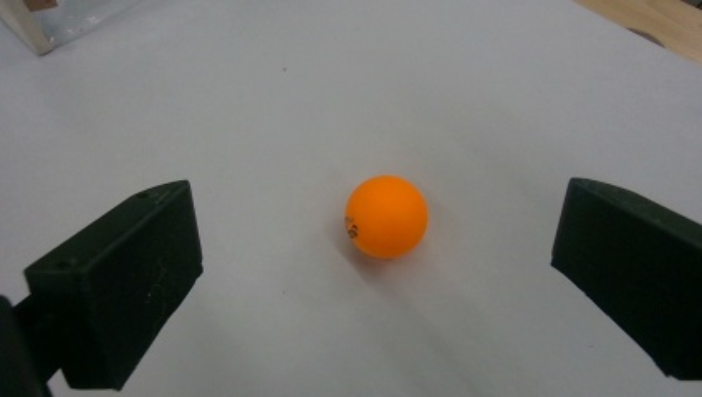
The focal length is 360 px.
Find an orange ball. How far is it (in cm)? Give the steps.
Pixel: (386, 207)
Opposite edges: (356, 187), (415, 246)
Size in the image = sqrt((415 - 356)^2 + (246 - 187)^2) = 83 px
Actual size ≈ 3.9 cm
Distance = focal length * actual size / size in the image = 360 * 3.9 / 83 = 16.9 cm
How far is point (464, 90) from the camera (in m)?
0.242
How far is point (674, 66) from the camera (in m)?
0.249
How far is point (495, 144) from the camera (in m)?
0.221
